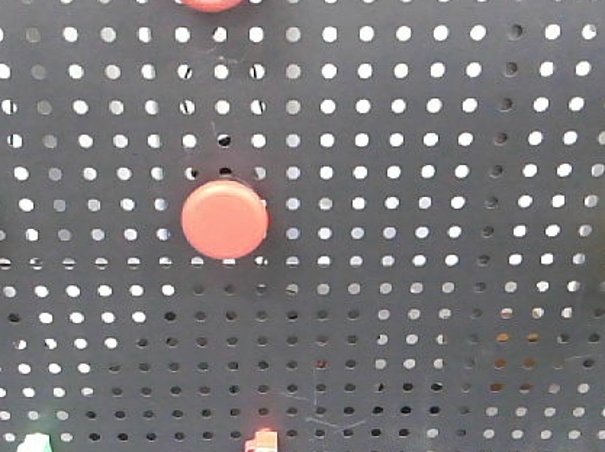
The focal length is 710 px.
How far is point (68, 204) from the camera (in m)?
0.339
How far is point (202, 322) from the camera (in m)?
0.370
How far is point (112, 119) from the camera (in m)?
0.321
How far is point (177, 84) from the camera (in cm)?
31.6
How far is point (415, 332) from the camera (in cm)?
37.3
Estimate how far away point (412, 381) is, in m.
0.388
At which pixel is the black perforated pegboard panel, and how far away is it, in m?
(170, 257), 0.353 m
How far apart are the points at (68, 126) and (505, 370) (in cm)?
25.6
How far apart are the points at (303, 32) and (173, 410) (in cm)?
21.3
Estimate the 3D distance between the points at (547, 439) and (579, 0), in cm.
23.9
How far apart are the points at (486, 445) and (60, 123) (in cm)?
28.8
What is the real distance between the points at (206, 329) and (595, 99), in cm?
21.7
